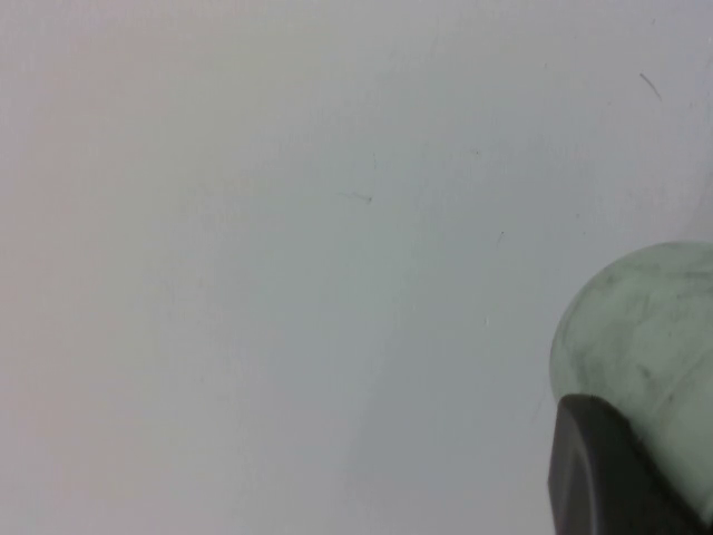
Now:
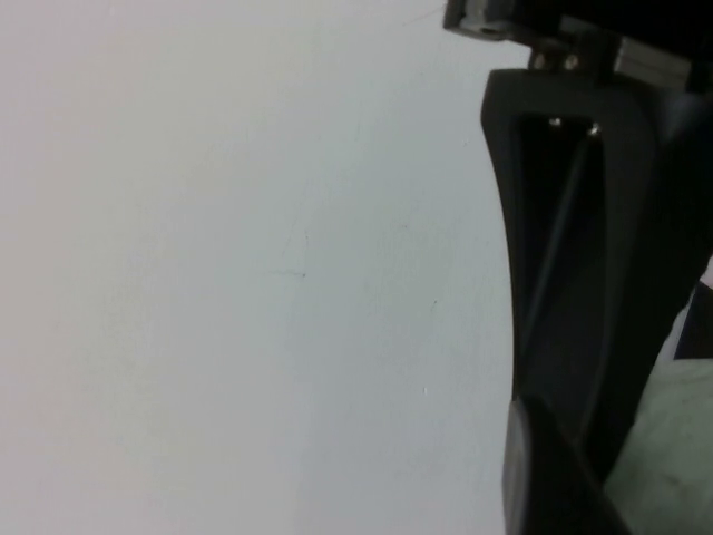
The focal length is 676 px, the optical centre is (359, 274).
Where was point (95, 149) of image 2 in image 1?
[176, 44]
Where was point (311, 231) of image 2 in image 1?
[389, 138]
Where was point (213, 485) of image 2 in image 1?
[284, 384]
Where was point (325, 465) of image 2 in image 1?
[392, 373]
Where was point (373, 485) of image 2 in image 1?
[438, 395]
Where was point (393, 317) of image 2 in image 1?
[468, 231]
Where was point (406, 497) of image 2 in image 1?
[470, 410]
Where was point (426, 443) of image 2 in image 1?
[493, 358]
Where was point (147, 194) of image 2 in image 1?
[227, 92]
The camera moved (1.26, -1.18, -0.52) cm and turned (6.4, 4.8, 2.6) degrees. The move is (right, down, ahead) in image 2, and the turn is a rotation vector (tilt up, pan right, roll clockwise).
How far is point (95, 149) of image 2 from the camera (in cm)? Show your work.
Same point in image 1: (176, 44)
Lens distortion: small
With the camera's turn undone = (176, 44) rotated by (-6.4, -4.8, -2.6) degrees = (112, 130)
Disparity in y = 130 - 149 = -19 px
Pixels from centre = 130 - 274 = -144 px
Depth = (focal length · move down - pixels from centre · move ahead) / disparity = (676 · (-1.18) - (-144) · (-0.52)) / (-19) = (-797.68 - 74.88) / (-19) = -872.56 / (-19) = 45.9 cm
